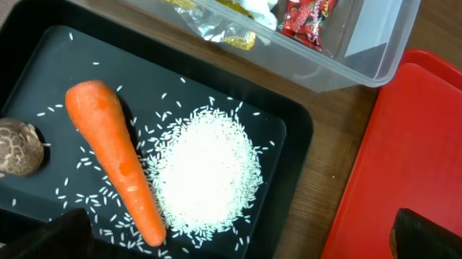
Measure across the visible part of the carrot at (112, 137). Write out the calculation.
Actual size ≈ 13.2 cm
Opposite edges: (79, 83), (162, 220)
Apparent size = √((162 − 79)² + (220 − 83)²) = 160 px
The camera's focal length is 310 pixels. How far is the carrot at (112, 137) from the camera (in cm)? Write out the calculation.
Depth = focal length × actual size ÷ apparent size = 310 × 13.2 ÷ 160 = 25.6 cm
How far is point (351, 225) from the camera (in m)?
0.33
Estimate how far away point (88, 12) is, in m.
0.26
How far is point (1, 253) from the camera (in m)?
0.07
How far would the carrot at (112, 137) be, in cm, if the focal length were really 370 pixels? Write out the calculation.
Depth = focal length × actual size ÷ apparent size = 370 × 13.2 ÷ 160 = 30.5 cm
